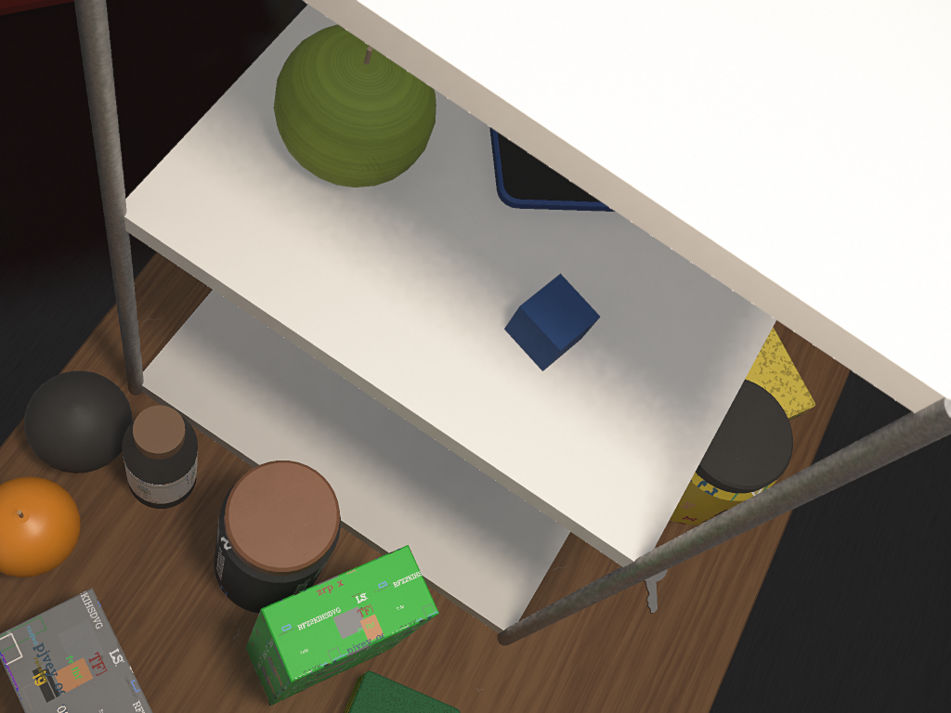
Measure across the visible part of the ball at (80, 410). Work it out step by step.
Physical size ≈ 6.5 cm
Endpoints: (59, 470), (94, 372)
Size in pixels = √((94 - 59)² + (470 - 372)²) = 104 px
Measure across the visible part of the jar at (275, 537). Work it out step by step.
Physical size ≈ 6.8 cm
Endpoints: (222, 505), (323, 565)
Size in pixels = √((323 - 222)² + (565 - 505)²) = 117 px
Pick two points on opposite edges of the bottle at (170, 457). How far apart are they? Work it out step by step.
Physical size ≈ 4.3 cm
Endpoints: (123, 457), (197, 457)
Size in pixels = 197 - 123 = 74 px
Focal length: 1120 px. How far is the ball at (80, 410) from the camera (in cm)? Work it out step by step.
Depth = focal length · physical size / size in pixels = 1120 · 6.5 / 104 = 70.0 cm
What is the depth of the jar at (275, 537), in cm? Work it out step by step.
Depth = focal length · physical size / size in pixels = 1120 · 6.8 / 117 = 65.1 cm
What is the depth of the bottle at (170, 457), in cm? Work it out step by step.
Depth = focal length · physical size / size in pixels = 1120 · 4.3 / 74 = 65.1 cm
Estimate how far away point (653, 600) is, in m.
0.809
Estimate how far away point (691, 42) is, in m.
0.345
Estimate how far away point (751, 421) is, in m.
0.770
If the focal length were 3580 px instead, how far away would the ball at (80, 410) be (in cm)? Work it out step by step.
Depth = focal length · physical size / size in pixels = 3580 · 6.5 / 104 = 223.8 cm
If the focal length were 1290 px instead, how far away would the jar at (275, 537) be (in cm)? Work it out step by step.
Depth = focal length · physical size / size in pixels = 1290 · 6.8 / 117 = 75.0 cm
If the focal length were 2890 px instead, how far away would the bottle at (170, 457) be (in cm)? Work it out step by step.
Depth = focal length · physical size / size in pixels = 2890 · 4.3 / 74 = 167.9 cm
